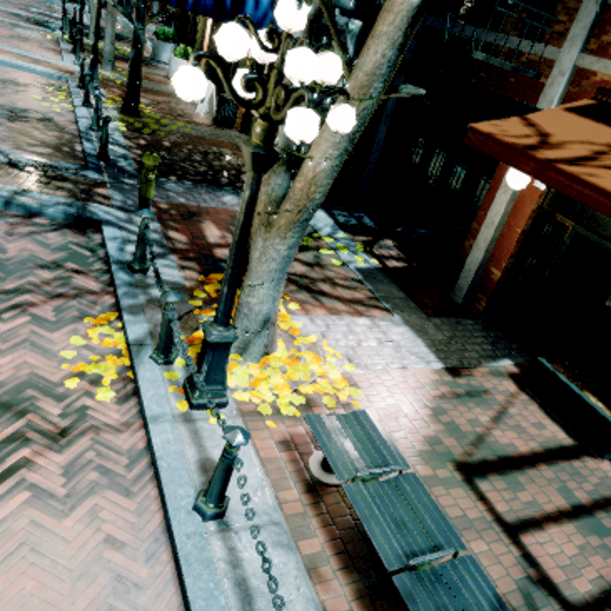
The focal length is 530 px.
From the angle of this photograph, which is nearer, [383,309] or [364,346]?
[364,346]

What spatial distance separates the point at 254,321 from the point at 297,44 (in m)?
3.11

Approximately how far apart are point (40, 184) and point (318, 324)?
531 cm

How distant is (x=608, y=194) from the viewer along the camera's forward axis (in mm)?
5083

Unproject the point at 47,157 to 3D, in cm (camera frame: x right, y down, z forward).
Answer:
(-489, -282, 1051)

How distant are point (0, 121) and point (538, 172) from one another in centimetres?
1093

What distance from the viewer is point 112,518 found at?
4256mm

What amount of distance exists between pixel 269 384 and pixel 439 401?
2.20 m

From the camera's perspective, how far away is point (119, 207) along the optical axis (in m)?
9.04

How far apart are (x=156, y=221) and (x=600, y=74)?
7037 mm

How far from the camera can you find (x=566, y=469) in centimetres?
606

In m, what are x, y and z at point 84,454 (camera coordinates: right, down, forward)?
(-1.89, 1.29, 4.72)

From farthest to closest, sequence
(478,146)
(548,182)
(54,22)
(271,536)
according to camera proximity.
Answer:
(54,22)
(478,146)
(548,182)
(271,536)

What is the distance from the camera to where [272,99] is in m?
4.05

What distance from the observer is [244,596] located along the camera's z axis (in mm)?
3813

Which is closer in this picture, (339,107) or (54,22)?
(339,107)

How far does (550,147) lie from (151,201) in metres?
6.25

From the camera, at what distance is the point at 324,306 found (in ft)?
26.2

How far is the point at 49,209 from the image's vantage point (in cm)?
830

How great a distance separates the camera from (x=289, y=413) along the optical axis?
563cm

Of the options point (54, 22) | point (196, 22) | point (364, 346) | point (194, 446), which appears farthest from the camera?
point (54, 22)

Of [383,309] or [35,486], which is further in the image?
[383,309]

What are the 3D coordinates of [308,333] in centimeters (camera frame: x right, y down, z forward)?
(6, 37, 714)
